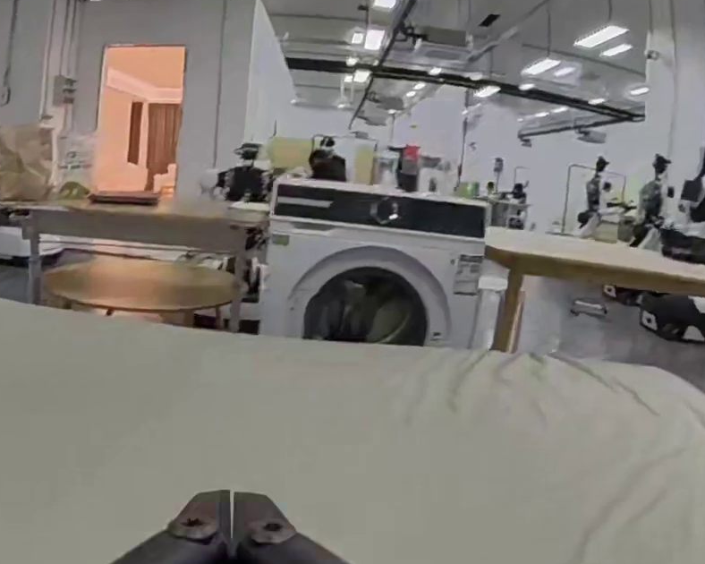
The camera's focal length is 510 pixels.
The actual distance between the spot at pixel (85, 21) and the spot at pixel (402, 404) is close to 6.75 m.
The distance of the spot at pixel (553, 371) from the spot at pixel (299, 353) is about 0.47 m.
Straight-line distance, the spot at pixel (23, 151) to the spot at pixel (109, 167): 5.56 m.
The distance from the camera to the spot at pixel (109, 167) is 6.23 m.
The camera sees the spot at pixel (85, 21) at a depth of 5.34 m.
